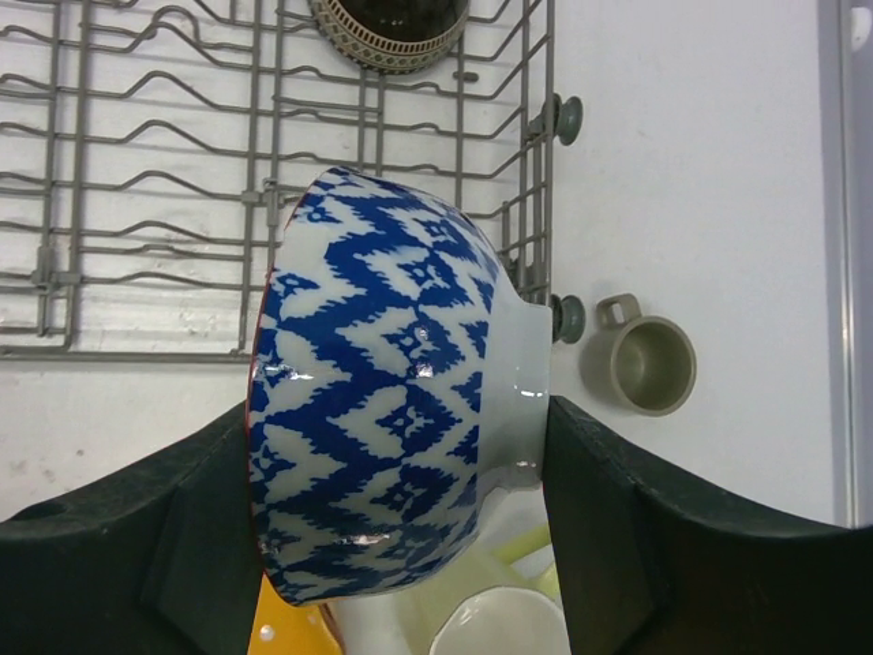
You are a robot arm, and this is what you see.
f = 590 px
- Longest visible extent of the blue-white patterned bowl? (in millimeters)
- Around 91 mm
